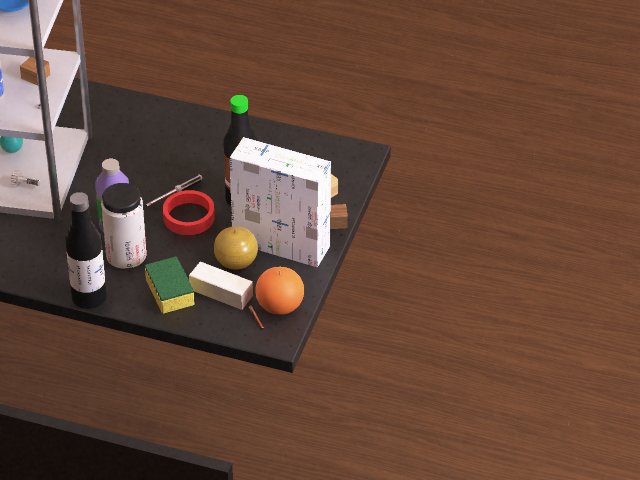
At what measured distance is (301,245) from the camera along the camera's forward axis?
140.50 inches

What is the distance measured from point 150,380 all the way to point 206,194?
2.988ft

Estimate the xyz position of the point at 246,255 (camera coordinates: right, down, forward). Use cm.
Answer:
(-12.7, 2.7, 354.5)

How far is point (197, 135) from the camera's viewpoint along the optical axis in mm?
3843

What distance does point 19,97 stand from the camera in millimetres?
3608

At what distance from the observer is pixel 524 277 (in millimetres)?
4767

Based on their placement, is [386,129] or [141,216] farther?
[386,129]

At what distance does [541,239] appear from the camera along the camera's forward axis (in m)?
4.86

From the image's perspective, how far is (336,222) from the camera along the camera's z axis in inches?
143.68

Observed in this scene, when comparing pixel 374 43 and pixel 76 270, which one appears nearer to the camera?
pixel 76 270

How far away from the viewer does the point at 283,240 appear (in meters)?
3.58

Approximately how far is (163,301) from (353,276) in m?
1.33

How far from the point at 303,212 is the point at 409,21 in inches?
80.27

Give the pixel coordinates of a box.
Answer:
(282, 200)

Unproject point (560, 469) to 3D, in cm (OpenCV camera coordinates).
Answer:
(51.2, 48.8, 435.2)

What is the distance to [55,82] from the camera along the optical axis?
363.8 cm

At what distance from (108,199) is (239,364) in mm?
1139

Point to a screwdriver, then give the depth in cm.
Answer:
(179, 187), 372.1 cm

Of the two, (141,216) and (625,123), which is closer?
(141,216)
